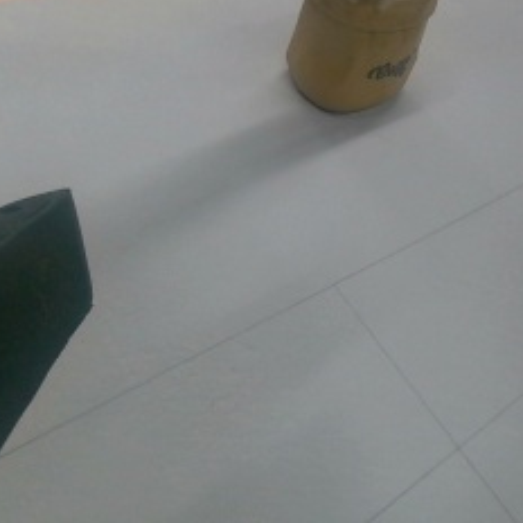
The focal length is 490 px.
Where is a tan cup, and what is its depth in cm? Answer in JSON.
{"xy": [355, 41], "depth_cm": 27.9}
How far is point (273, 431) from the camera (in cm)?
20.2
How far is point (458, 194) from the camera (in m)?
0.298
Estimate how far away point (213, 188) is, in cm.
27.1
